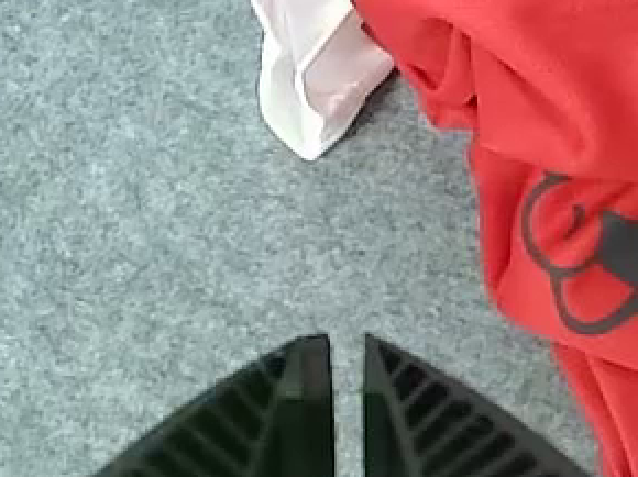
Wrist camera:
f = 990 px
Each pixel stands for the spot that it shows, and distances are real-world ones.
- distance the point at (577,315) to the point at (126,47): 15.8 centimeters
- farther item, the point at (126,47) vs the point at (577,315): the point at (126,47)
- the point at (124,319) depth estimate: 30.5 centimeters
